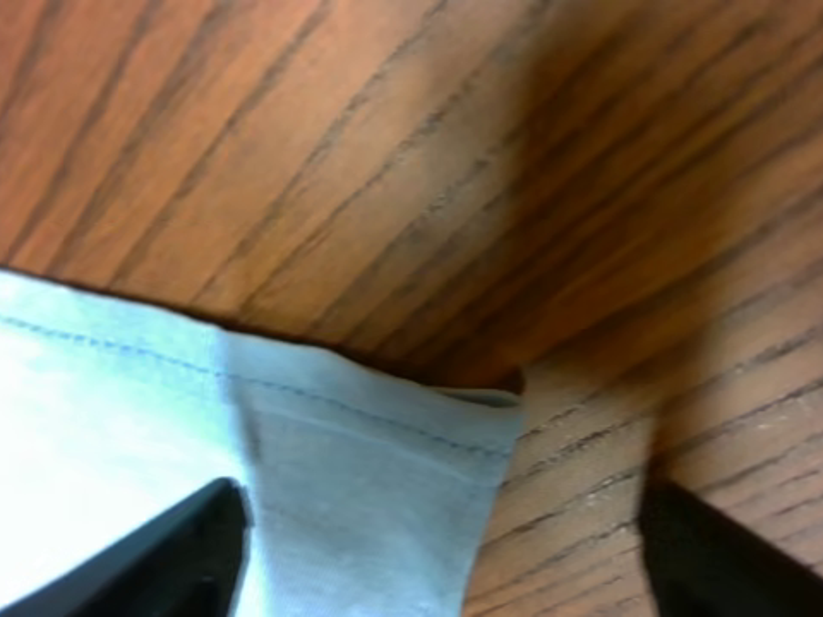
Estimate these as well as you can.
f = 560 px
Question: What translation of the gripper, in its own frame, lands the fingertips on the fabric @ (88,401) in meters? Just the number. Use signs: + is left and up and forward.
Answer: [0.069, 0.009, 0.018]

